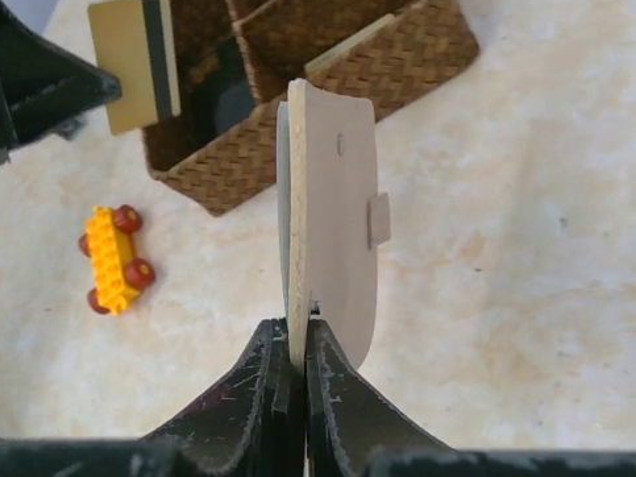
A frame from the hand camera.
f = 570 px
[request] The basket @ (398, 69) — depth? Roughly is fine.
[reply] approximately 16 in
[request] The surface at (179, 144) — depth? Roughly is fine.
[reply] approximately 20 in
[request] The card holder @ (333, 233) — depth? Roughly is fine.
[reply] approximately 6 in
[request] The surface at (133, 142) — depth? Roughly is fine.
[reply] approximately 24 in
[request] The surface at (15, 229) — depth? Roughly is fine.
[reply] approximately 26 in
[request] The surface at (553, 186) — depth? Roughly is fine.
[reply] approximately 14 in
